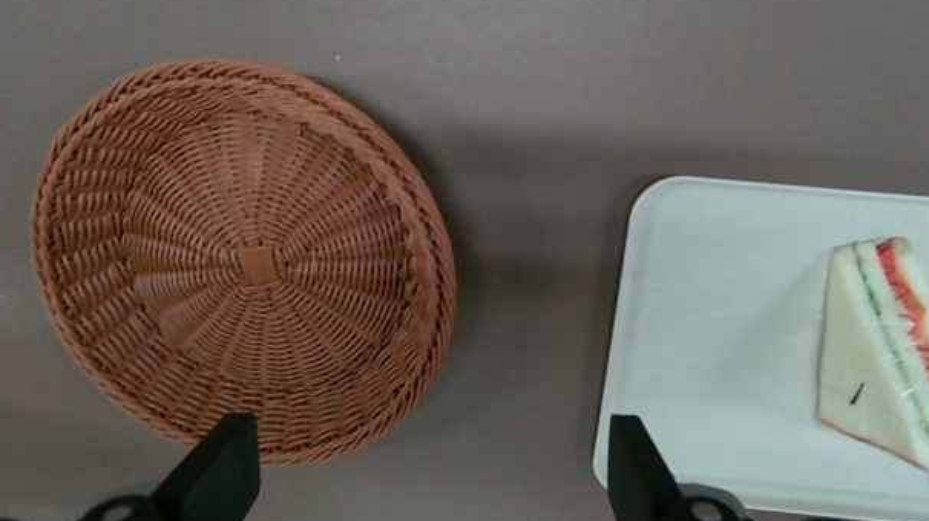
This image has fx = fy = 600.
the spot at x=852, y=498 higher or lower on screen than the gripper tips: Lower.
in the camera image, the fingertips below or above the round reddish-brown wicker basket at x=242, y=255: Below.
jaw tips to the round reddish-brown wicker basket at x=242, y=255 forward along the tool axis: 28 cm.
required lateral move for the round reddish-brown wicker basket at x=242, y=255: Left.
